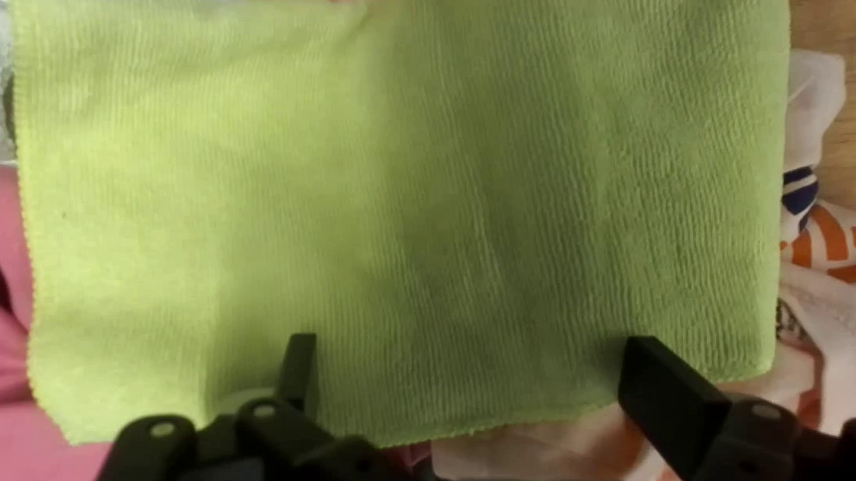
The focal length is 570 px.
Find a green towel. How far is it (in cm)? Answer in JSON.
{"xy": [394, 219], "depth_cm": 17.3}
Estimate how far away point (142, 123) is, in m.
0.172
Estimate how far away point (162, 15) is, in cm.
16.5
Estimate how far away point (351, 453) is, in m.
0.095
